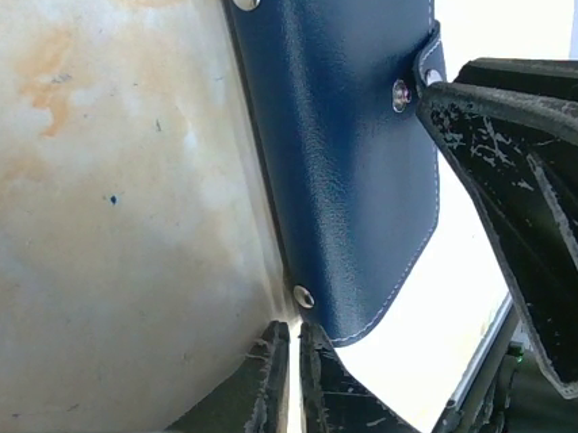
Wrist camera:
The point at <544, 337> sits 13.5 cm from the camera.
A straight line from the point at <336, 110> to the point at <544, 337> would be 7.2 cm long.
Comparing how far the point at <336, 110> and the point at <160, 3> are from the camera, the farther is the point at <336, 110>.
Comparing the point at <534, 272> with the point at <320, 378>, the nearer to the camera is the point at <320, 378>.
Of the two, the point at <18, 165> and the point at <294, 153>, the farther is the point at <294, 153>.
